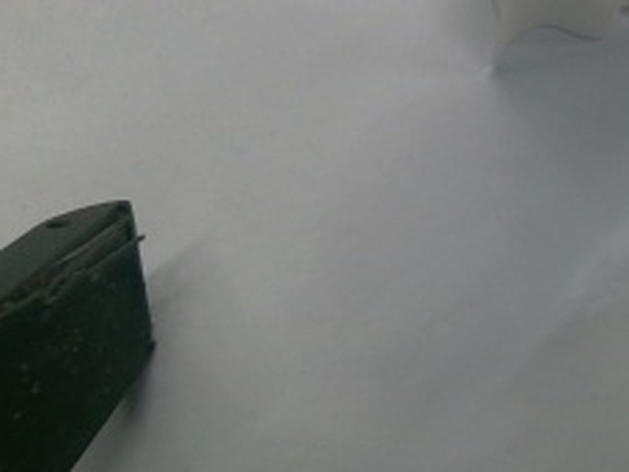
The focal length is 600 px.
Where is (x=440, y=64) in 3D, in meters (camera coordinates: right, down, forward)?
(0.025, -0.034, 0.116)

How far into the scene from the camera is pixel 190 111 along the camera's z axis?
0.117 meters

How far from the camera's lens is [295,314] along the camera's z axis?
0.323 ft

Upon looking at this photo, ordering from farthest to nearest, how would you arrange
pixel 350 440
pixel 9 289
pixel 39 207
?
1. pixel 39 207
2. pixel 350 440
3. pixel 9 289

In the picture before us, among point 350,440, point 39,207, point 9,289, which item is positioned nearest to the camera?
point 9,289

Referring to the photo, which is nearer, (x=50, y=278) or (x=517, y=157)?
(x=50, y=278)

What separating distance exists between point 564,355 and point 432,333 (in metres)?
0.021

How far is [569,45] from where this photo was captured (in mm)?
115

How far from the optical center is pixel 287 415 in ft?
0.302

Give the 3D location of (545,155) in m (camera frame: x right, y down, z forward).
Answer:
(0.043, -0.015, 0.106)

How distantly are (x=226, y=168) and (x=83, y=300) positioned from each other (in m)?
0.041

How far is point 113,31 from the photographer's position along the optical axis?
0.415 feet

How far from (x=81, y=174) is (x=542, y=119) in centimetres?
8.5

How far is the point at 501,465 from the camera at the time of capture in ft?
0.281

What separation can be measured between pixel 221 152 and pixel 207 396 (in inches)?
1.72

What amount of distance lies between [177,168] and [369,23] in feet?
0.159

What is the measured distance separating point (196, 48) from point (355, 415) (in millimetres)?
78

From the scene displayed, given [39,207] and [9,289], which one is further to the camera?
[39,207]

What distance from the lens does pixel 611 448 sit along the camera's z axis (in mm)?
85

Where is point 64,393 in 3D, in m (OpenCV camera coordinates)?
(-0.029, 0.018, 0.073)

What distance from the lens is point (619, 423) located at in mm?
86

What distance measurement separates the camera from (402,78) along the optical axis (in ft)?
0.378

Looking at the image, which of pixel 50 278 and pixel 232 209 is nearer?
pixel 50 278
